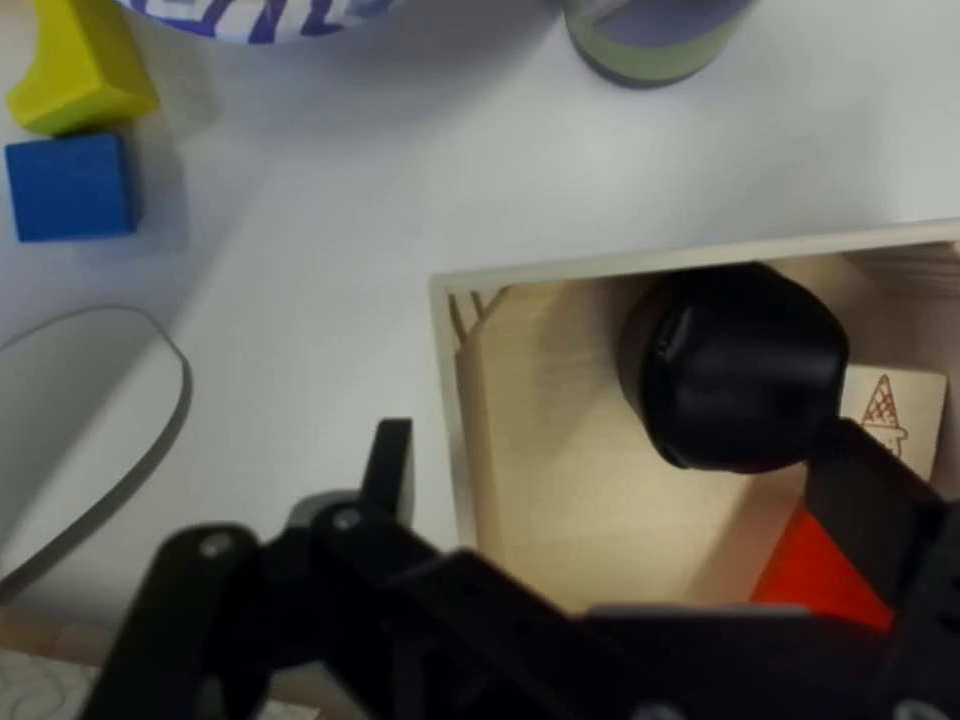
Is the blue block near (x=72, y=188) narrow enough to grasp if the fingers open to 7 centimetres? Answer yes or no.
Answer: Yes
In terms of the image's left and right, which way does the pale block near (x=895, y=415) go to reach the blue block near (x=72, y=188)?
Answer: left
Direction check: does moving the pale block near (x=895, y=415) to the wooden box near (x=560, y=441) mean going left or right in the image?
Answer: left
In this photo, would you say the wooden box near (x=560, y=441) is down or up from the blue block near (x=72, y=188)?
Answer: down
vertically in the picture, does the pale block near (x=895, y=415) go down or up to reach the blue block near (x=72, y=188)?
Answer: up
